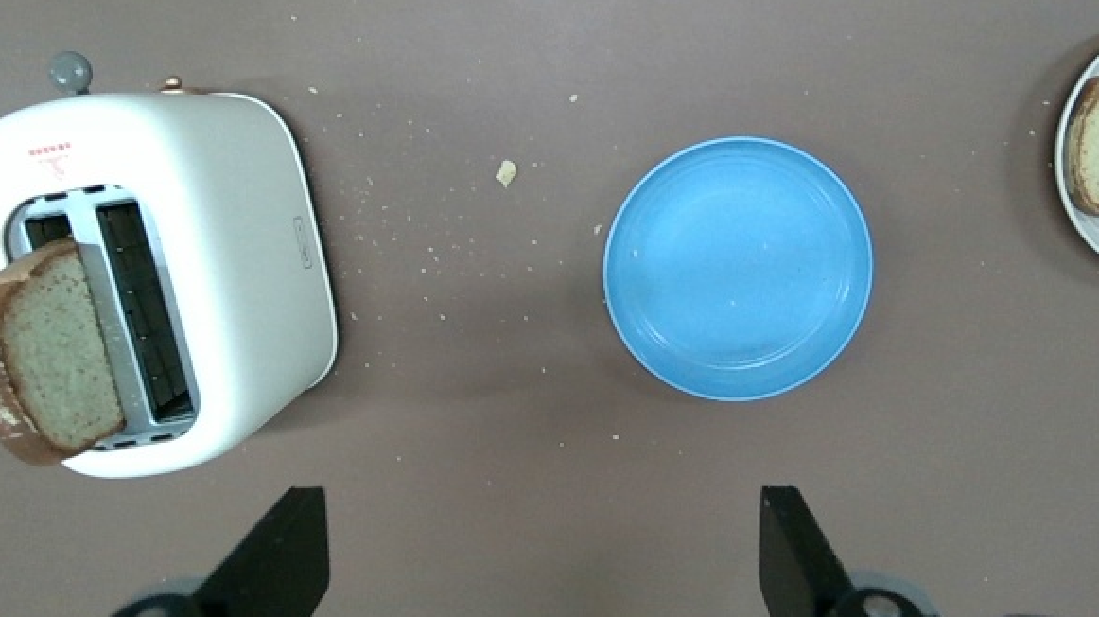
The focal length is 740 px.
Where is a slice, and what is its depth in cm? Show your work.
Position in the image: (50, 404)
Opposite edges: (11, 265), (64, 456)
Apparent span = sqrt((64 - 11)^2 + (456 - 265)^2) = 198 px
True span: about 10.1 cm
Distance = focal length * true span / apparent span = 740 * 10.1 / 198 = 37.7 cm
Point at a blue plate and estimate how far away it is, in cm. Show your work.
Position in the image: (740, 245)
Opposite edges: (643, 363), (833, 173)
Apparent span = sqrt((833 - 643)^2 + (363 - 173)^2) = 269 px
True span: about 19.8 cm
Distance = focal length * true span / apparent span = 740 * 19.8 / 269 = 54.5 cm
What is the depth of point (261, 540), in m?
0.125
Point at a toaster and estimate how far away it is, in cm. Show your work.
Position in the image: (176, 186)
Opposite edges: (110, 94), (206, 460)
Apparent span = sqrt((206 - 110)^2 + (460 - 94)^2) = 378 px
True span: about 21.3 cm
Distance = focal length * true span / apparent span = 740 * 21.3 / 378 = 41.7 cm
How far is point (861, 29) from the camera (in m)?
0.533
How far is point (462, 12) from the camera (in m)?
0.537
